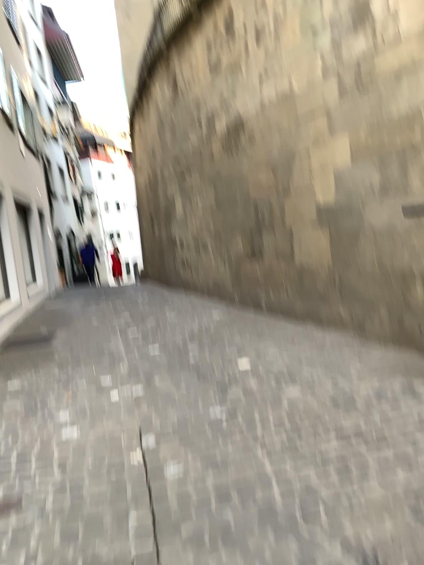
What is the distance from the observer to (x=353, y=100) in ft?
15.6

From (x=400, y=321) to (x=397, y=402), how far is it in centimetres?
82

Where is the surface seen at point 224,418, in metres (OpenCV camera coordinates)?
(0.09, 0.94, 3.97)

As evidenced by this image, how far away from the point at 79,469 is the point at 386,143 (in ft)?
10.5

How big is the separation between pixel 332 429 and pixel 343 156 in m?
2.46

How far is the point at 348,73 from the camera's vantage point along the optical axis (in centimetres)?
482

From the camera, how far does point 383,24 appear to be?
172 inches

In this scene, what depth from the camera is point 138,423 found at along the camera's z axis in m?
4.01

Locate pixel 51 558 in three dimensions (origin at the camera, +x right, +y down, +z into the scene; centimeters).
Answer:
(-66, 114, 235)

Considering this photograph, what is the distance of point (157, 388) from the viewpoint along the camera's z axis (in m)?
4.81

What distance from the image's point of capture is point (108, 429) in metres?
3.94

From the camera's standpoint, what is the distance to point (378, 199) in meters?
4.57

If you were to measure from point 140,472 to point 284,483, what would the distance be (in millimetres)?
819

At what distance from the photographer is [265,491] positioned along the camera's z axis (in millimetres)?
2836

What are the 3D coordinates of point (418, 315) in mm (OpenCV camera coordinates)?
(1532, 248, 4298)

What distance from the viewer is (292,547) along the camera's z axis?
90.5 inches
